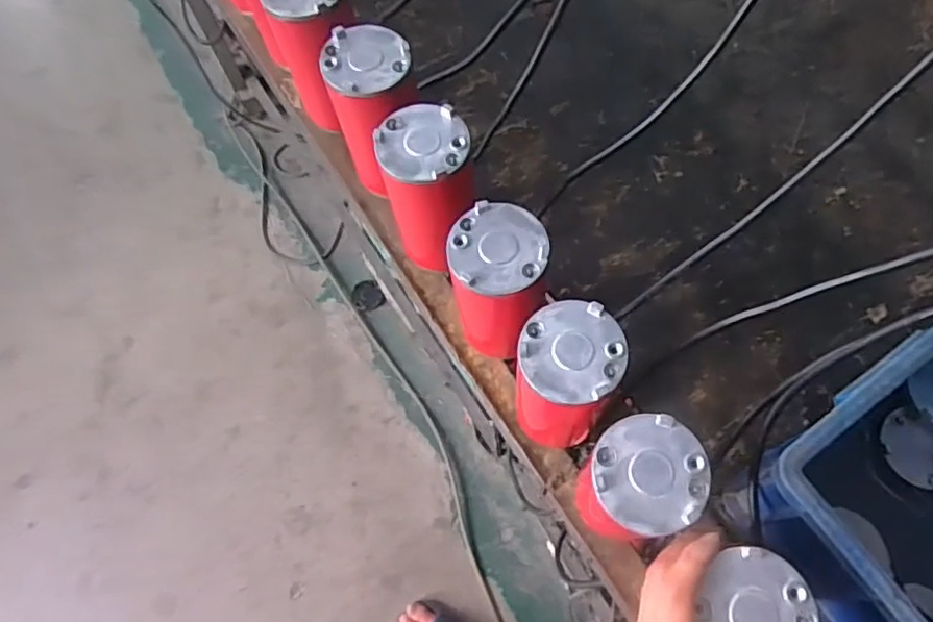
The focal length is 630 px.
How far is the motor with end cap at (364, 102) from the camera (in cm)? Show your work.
Edge pixels: (358, 24), (384, 197)
Physical size ~ 16.5 cm
Size in pixels = sqrt((384 - 358)**2 + (197 - 24)**2) = 175 px
Distance from the camera = focal length * physical size / size in pixels = 630 * 16.5 / 175 = 59.4 cm
